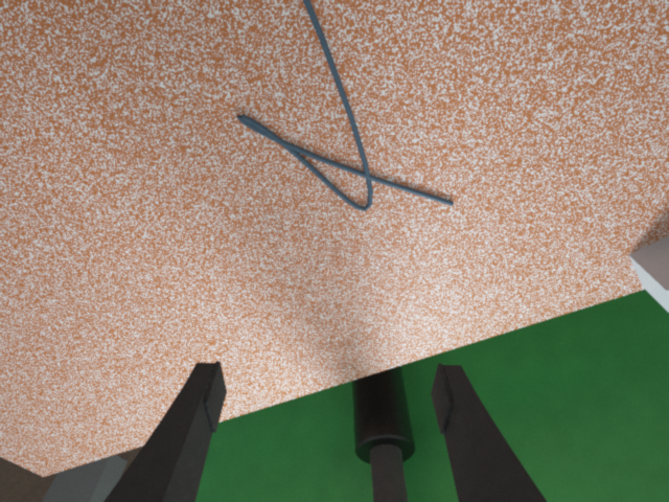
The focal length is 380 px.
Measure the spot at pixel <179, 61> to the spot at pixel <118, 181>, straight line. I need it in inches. 4.7
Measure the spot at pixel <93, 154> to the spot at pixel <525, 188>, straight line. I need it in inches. 14.4
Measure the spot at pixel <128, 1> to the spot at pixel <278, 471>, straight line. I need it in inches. 27.6
